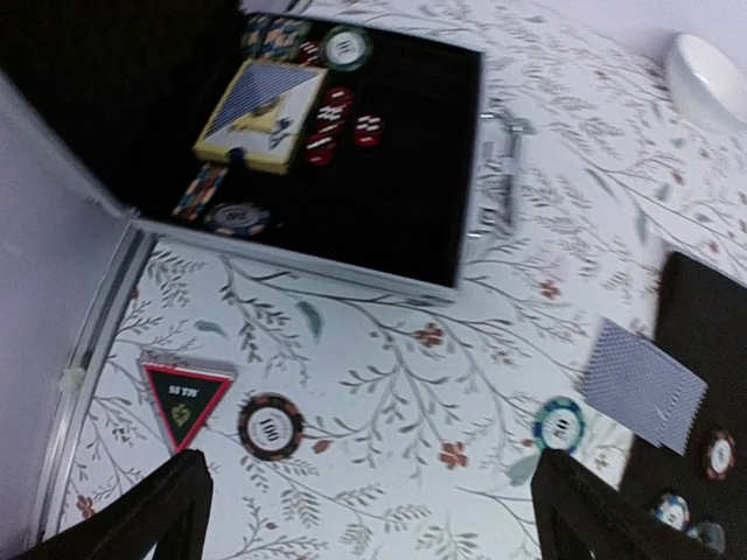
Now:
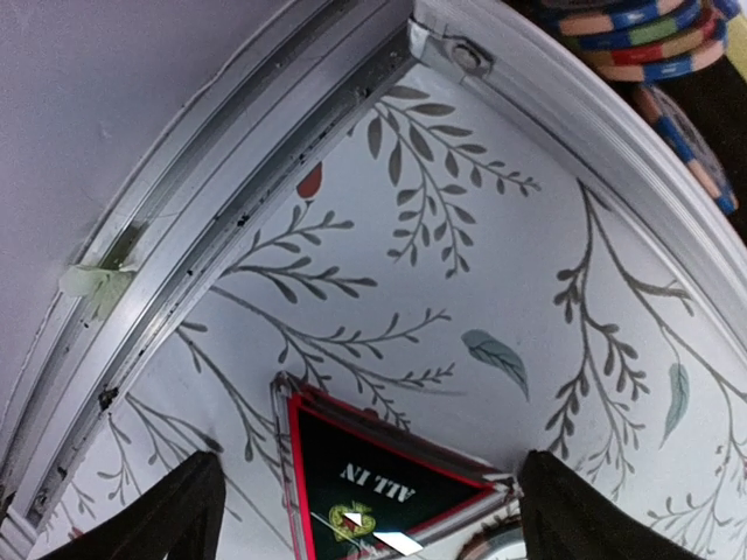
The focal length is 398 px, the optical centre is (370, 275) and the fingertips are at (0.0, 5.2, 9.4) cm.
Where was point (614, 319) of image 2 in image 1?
[253, 296]
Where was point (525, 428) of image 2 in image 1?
[232, 352]
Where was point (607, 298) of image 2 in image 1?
[247, 289]
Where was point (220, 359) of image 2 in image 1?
[122, 365]
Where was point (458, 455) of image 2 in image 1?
[210, 369]
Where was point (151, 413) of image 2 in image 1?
[103, 400]
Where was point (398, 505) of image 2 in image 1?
[194, 399]
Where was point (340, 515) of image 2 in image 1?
[175, 412]
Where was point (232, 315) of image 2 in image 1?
[123, 347]
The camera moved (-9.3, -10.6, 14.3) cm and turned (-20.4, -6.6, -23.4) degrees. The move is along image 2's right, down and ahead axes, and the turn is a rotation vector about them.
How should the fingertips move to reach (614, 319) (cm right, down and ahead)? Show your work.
Match in image 1: (253, 296)
Lens distortion: too large to triangulate
Depth ≈ 9.1 cm
Right of the camera ≈ 6.4 cm
Down from the camera ≈ 1.2 cm
From the fingertips = (right, down, depth) - fingertips = (6.4, 1.2, 9.1) - (0.0, 5.2, 9.4) = (6.4, -4.0, -0.3) cm
Would closing now pinch that exact spot? no
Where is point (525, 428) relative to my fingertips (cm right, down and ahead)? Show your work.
Match in image 1: (232, 352)
Lens distortion: large, but it has little effect on this depth
With the camera's turn undone = (232, 352) rotated by (20.4, 6.6, 23.4) degrees = (289, 161)
Disparity in y = 161 - 428 = -267 px
Pixels from centre = 161 - 275 = -114 px
Depth = (focal length × move down - pixels from centre × move ahead) / disparity = (398 × (-10.6) - (-114) × 14.3) / (-267) = (-4218.8 - (-1630.2)) / (-267) = -2588.6 / (-267) = 9.7 cm
Right of the camera ≈ 4.2 cm
Down from the camera ≈ 4.2 cm
From the fingertips = (right, down, depth) - fingertips = (4.2, 4.2, 9.7) - (0.0, 5.2, 9.4) = (4.2, -1.0, 0.3) cm
Would closing now pinch that exact spot? maybe
